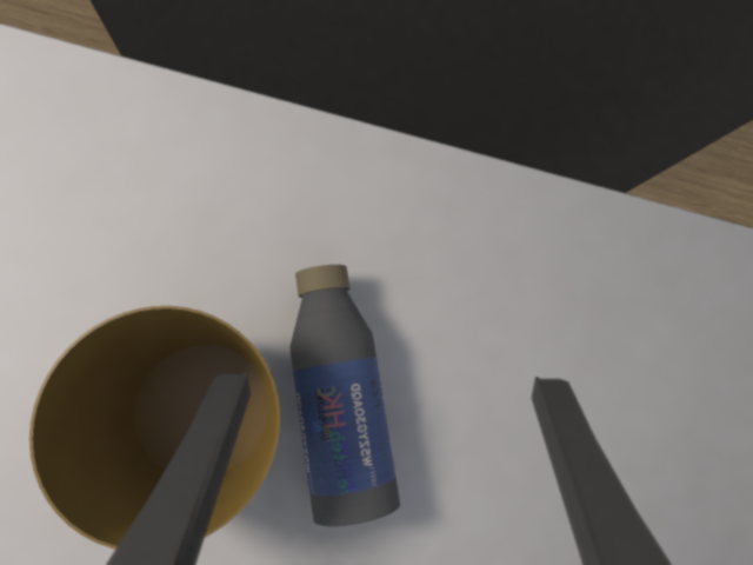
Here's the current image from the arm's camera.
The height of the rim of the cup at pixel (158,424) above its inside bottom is 0.093 m.
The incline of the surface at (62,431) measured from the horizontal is 87°.
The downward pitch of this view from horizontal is 77°.
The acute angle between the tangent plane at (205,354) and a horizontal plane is 0°.
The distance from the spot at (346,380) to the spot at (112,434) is 0.122 m.
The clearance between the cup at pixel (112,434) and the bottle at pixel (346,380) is 0.012 m.
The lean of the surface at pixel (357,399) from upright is 73°.
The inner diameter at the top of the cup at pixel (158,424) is 0.092 m.
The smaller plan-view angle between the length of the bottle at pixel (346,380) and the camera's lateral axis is 81°.
